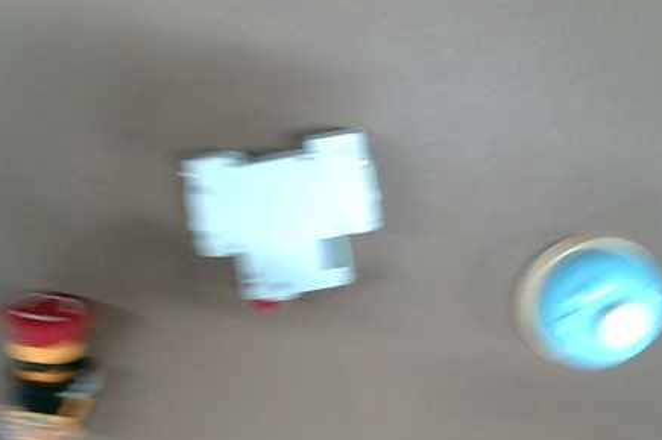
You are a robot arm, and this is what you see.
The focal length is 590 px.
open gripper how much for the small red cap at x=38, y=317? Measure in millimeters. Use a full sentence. A grasp on the small red cap at x=38, y=317 requires a jaw opening of about 42 millimeters.
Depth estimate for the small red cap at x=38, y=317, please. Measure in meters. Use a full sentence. The z-distance from the camera to the small red cap at x=38, y=317 is 0.282 meters.
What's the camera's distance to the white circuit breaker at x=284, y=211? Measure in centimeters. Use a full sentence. The depth of the white circuit breaker at x=284, y=211 is 25.7 centimeters.
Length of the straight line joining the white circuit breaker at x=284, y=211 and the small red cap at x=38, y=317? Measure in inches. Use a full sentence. The Euclidean distance from the white circuit breaker at x=284, y=211 to the small red cap at x=38, y=317 measures 5.1 inches.
